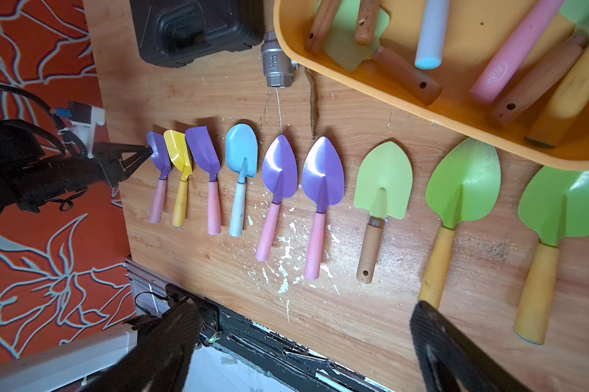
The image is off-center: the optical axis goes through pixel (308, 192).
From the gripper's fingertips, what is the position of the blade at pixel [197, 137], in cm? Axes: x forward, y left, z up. [33.1, 20.5, 13.9]
